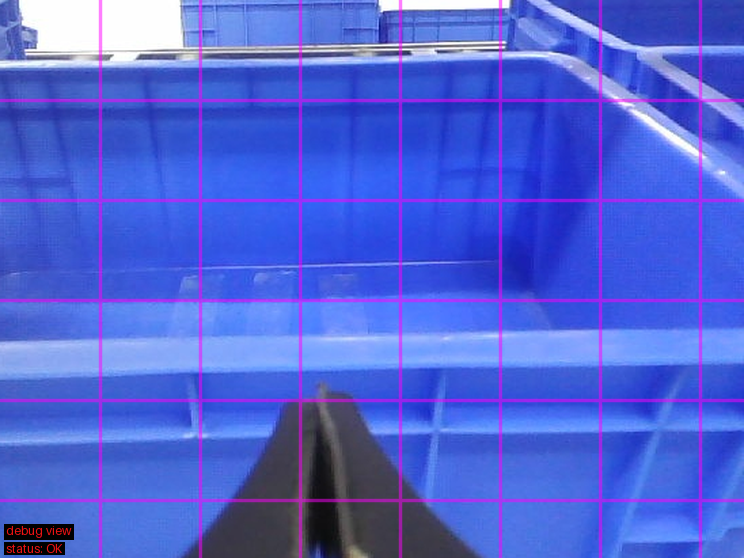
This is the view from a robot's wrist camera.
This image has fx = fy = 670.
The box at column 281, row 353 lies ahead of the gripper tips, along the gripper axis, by sixty millimetres.
